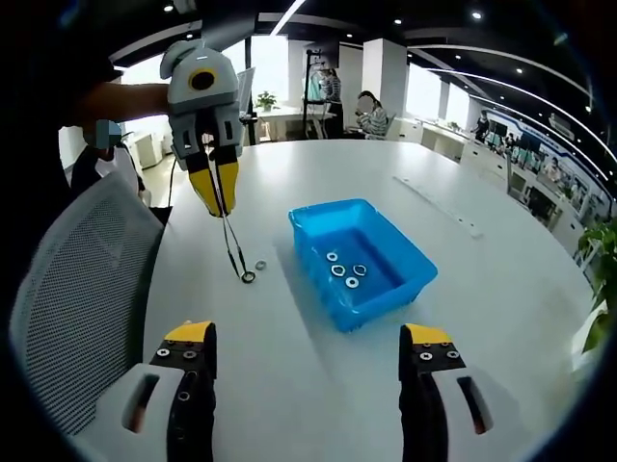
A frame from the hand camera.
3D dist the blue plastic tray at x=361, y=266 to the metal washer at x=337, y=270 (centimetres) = 3.2
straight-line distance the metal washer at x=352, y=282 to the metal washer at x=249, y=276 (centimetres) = 12.8
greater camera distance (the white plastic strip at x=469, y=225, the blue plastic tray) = white plastic strip
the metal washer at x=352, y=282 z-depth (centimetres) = 24.0
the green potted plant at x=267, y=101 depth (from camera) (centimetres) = 263.1
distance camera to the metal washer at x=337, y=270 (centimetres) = 25.5
